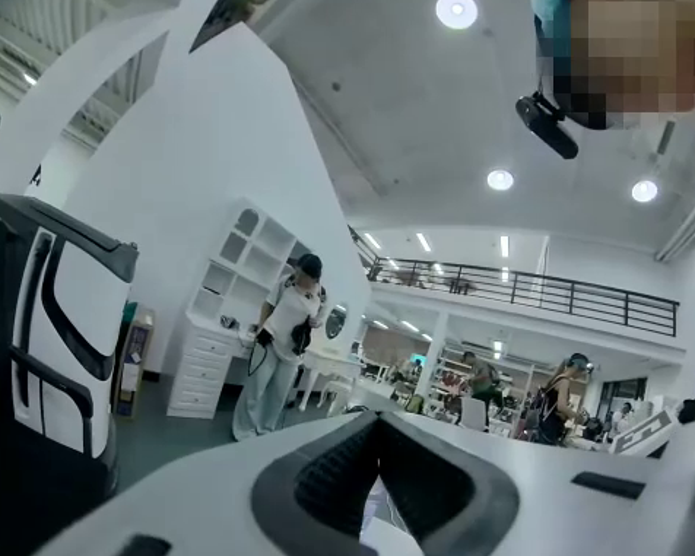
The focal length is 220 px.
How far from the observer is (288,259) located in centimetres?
244.0

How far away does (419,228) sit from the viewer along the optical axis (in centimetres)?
634.8

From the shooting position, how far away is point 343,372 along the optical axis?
9.407 feet

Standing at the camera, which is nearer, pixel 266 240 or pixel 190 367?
pixel 190 367

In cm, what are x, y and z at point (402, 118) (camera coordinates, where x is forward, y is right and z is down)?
(470.7, 121.9, -391.1)

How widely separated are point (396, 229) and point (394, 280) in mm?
1796

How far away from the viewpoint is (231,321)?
1869 millimetres

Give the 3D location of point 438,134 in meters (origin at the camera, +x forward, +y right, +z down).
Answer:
(4.594, 2.079, -3.506)

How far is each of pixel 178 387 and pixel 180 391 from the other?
0.120 feet

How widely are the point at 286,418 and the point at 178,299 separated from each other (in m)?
1.56

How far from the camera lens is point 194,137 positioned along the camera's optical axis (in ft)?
5.44

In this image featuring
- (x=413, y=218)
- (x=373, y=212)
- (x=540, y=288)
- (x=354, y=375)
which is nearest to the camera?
(x=354, y=375)

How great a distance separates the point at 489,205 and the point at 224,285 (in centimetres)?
607.9

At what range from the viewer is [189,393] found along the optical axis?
1.35 m

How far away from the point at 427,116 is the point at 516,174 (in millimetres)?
2523

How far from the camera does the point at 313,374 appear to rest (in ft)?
8.20

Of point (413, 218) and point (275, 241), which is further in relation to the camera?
point (413, 218)

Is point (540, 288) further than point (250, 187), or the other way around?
point (540, 288)

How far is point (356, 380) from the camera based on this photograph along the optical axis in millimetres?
3111

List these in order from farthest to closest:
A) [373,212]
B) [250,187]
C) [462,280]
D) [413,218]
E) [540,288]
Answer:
[373,212] → [413,218] → [462,280] → [540,288] → [250,187]

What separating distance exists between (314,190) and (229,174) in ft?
3.47

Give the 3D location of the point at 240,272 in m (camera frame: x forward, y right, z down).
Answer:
(1.978, -0.995, -0.067)

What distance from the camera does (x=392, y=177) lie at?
21.083ft
